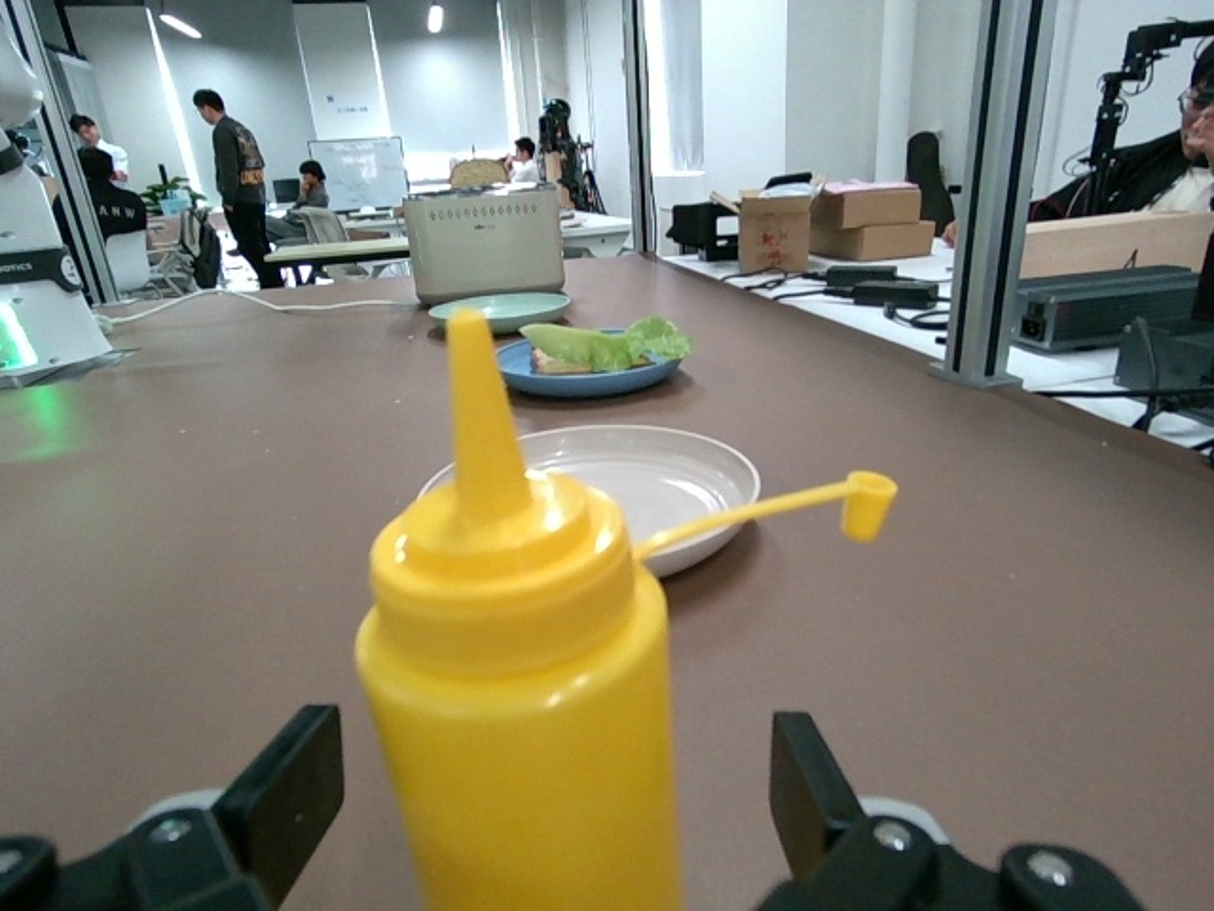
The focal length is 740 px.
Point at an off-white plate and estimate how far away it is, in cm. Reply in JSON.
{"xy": [634, 484], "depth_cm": 47.2}
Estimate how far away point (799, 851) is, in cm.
12.6
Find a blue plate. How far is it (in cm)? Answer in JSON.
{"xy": [573, 386], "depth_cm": 65.7}
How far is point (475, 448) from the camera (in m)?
0.102
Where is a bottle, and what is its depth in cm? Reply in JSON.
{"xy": [516, 705], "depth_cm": 9.4}
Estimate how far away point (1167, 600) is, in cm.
33.1
